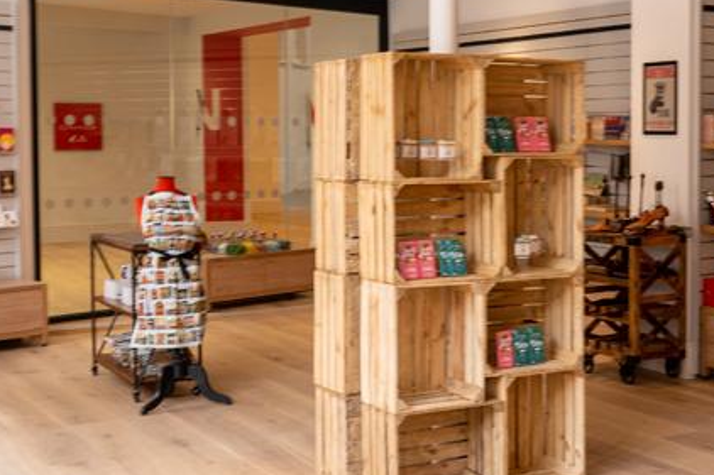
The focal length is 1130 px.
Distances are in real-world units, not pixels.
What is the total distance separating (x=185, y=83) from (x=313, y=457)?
5.65m

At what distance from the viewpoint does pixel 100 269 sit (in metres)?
10.9

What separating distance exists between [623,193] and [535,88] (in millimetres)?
3513

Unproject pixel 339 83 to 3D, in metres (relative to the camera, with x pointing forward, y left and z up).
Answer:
(5.28, 0.08, 0.71)

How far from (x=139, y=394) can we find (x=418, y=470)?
2.56 meters

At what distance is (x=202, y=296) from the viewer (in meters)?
7.07

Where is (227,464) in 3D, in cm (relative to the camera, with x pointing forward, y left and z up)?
(593, 64, -115)

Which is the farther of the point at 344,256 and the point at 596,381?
the point at 596,381

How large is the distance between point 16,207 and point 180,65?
216cm

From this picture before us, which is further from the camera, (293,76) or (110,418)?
(293,76)

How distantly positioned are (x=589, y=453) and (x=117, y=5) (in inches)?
252

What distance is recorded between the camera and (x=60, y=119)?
33.2 ft

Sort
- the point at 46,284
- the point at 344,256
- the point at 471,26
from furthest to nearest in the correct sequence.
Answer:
the point at 471,26
the point at 46,284
the point at 344,256

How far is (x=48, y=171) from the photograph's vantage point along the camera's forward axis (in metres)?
10.1

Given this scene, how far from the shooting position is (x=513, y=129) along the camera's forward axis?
5.33 m

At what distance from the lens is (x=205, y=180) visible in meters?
11.1

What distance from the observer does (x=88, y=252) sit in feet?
34.1

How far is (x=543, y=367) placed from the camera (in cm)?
532

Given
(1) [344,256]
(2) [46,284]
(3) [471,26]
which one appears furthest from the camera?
(3) [471,26]

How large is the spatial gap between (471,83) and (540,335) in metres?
1.27

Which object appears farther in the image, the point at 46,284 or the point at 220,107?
the point at 220,107

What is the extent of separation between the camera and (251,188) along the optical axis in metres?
11.3

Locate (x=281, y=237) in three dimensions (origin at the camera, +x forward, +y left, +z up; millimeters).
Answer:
(11500, 729, 5)
